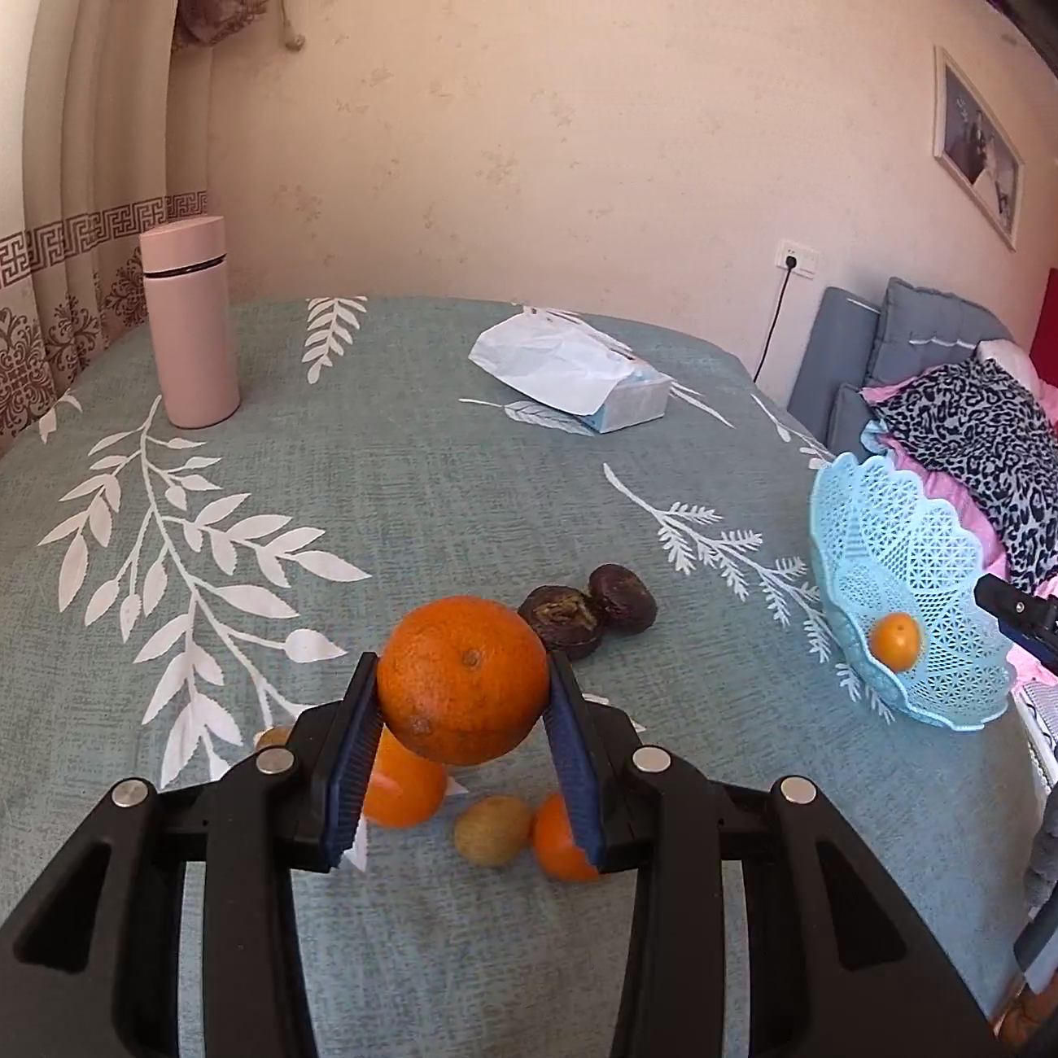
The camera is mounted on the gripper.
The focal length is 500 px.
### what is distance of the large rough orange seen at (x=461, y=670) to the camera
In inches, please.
3.9 in

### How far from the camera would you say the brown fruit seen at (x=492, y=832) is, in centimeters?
14.8 cm

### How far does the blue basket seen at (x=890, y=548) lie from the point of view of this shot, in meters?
0.288 m

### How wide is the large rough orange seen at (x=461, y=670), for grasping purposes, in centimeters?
3.7 cm

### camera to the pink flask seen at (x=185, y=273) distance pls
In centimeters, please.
26.7 cm

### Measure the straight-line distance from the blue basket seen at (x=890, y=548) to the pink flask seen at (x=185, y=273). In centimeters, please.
55.8 cm

